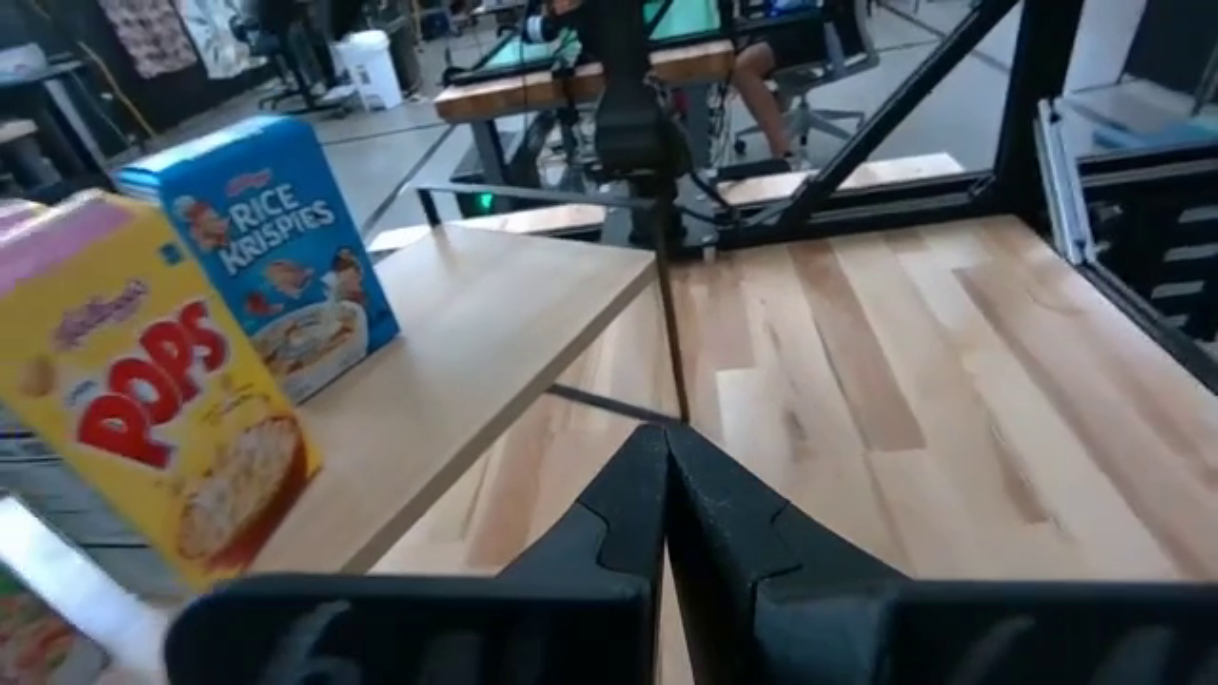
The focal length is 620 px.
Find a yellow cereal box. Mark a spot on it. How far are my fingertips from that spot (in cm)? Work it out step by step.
Where the fingertips would meet: pixel (670, 456), depth ≈ 11.0 cm
Yellow cereal box: pixel (137, 381), depth ≈ 19.3 cm
Ahead = object depth - fingertip depth = 19.3 - 11.0 = 8.3 cm
Right of the fingertips ≈ -16.1 cm
Down from the fingertips ≈ -0.9 cm
Straight-line distance = √(ahead² + right² + down²) = √(8.3² + (-16.1)² + (-0.9)²) = 18.1 cm
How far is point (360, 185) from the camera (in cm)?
384.5
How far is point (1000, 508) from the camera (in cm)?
35.9
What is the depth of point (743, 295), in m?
0.592
